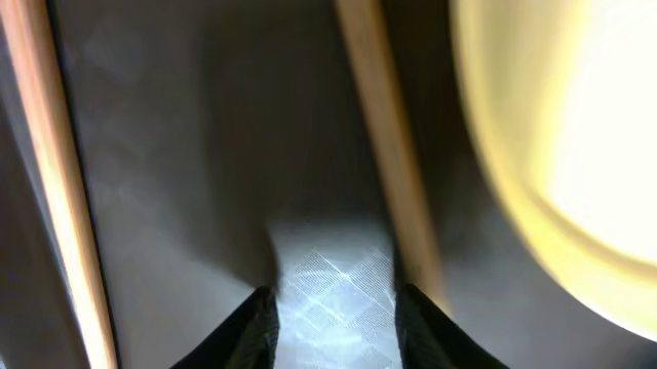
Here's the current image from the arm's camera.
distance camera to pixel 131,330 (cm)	10
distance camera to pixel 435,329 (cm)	7
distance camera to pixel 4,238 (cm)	9
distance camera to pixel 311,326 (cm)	10
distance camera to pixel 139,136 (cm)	8
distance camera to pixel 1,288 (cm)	10
